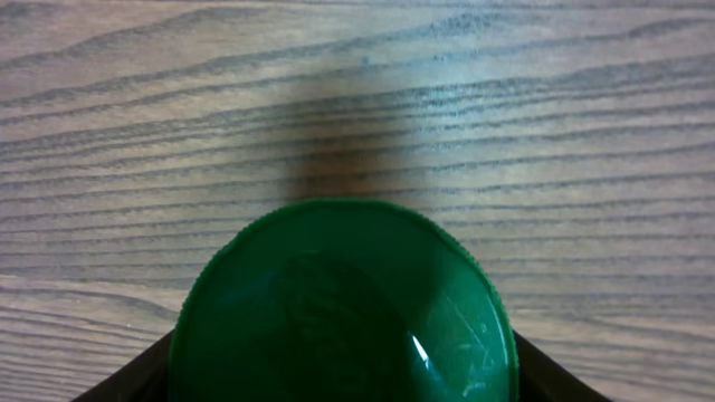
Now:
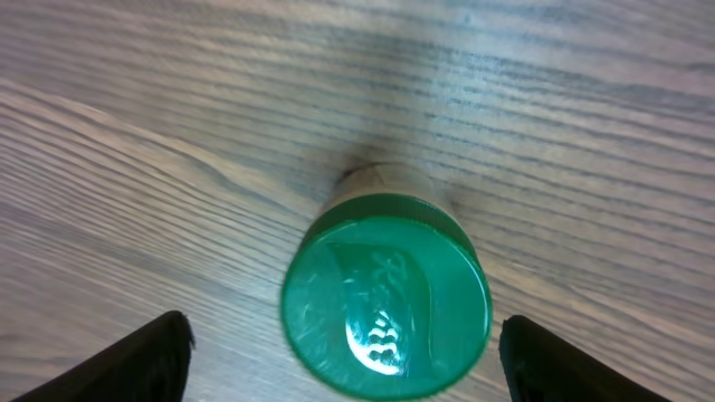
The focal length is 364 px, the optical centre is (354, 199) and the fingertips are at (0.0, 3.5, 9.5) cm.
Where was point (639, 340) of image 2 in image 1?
[703, 357]
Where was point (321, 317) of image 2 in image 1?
out of view
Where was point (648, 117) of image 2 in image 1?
[609, 101]
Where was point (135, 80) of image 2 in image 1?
[35, 232]
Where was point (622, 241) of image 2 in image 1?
[636, 248]
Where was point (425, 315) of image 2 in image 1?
out of view
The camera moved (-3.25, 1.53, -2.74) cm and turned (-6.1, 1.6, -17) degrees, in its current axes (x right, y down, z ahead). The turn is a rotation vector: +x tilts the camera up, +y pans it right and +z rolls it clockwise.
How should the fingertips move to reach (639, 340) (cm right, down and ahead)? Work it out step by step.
Match in image 1: (703, 357)
Lens distortion: small
With the camera's turn undone = (703, 357) rotated by (6.1, -1.6, 17) degrees = (616, 395)
Shift in y = 395 − 340 = 55 px
Pixels from centre = 395 − 199 = 196 px
Depth = (focal length × move down − pixels from centre × move ahead) ÷ shift = (364 × 1.53 − 196 × (-2.74)) ÷ 55 = (556.92 − (-537.04)) ÷ 55 = 1093.96 ÷ 55 = 19.9 cm
Right of the camera ≈ 15.8 cm
Down from the camera ≈ 7.8 cm
From the fingertips = (right, down, depth) − fingertips = (15.8, 7.8, 19.9) − (0.0, 3.5, 9.5) = (15.8, 4.3, 10.4) cm
Between the fingers? no
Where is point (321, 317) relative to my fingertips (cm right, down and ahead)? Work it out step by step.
Match in image 1: out of view, so can't triangulate
Depth ≈ 11.1 cm
Right of the camera = (x − centre x) × depth ÷ focal length = (321 − 354) × 11.1 ÷ 364 = -1.0 cm
Down from the camera = (y − centre y) × depth ÷ focal length = (317 − 199) × 11.1 ÷ 364 = 3.6 cm
From the fingertips = (right, down, depth) − fingertips = (-1.0, 3.6, 11.1) − (0.0, 3.5, 9.5) = (-1.0, 0.1, 1.6) cm
Between the fingers? maybe
